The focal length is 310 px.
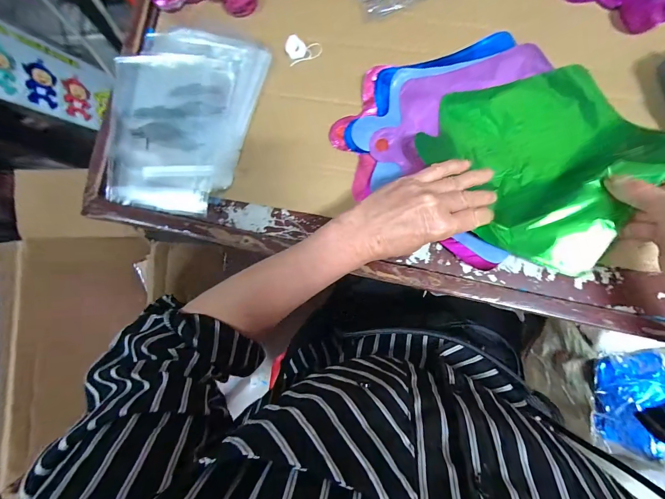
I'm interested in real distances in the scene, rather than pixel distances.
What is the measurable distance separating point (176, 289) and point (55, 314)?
290 mm

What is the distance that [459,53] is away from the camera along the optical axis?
1.214ft

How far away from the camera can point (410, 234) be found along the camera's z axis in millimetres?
285

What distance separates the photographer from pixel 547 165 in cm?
34.4

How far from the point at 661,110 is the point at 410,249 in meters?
0.329

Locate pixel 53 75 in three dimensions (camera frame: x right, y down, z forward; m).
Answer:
(-0.749, -0.469, 0.832)

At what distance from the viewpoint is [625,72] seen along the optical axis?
349 mm

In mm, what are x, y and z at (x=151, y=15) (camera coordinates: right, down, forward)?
(-245, -317, 419)

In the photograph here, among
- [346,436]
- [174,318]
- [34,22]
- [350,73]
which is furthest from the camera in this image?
[34,22]

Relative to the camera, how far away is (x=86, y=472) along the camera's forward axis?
0.552 ft

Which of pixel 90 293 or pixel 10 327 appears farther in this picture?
pixel 90 293

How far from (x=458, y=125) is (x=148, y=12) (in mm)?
438

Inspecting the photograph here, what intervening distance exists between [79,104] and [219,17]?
2.450ft

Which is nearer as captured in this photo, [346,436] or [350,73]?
[346,436]

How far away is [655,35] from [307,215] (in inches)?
17.25

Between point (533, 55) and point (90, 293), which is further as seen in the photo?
point (90, 293)

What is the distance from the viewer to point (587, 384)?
74.3 centimetres

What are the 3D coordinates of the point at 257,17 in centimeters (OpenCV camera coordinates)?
(-9.6, -29.9, 39.8)

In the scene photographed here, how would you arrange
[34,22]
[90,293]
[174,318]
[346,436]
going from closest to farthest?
[346,436] → [174,318] → [90,293] → [34,22]

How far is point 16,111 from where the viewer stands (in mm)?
938

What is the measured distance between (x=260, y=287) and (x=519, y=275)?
282 mm

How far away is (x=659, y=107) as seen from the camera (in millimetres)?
341

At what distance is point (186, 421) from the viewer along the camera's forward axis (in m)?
0.213
